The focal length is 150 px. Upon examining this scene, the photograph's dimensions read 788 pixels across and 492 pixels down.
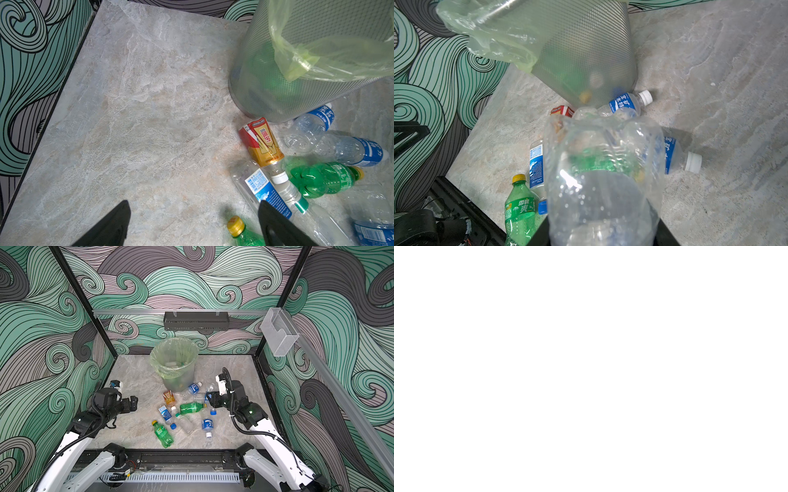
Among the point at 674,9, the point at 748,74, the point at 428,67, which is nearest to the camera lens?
the point at 748,74

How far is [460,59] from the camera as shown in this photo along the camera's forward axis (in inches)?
24.79

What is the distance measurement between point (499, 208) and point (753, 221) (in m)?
0.557

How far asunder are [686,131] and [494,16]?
34.6 cm

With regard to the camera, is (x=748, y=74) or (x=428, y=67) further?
(x=428, y=67)

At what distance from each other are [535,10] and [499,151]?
0.484 metres

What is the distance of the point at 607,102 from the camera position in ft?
1.156

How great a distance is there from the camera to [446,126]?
0.629 meters

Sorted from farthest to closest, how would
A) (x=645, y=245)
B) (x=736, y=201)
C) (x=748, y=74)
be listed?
(x=748, y=74)
(x=736, y=201)
(x=645, y=245)

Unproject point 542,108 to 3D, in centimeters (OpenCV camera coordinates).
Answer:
(-16.1, -4.6, 51.4)

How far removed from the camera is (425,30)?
548 mm

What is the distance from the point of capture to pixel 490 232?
418 mm

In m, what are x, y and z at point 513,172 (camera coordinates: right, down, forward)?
(-0.230, 0.139, 0.463)

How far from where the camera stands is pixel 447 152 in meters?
0.647

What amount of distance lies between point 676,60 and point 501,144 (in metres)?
0.595

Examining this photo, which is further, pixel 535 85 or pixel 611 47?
pixel 535 85

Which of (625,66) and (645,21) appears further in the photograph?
(645,21)

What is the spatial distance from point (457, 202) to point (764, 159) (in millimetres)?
789

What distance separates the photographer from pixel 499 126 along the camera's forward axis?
580 mm

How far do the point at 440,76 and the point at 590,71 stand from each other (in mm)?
647

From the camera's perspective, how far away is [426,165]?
60.2cm

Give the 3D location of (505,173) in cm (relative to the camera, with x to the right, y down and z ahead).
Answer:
(-26.0, 14.4, 47.7)

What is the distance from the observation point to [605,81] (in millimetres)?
304
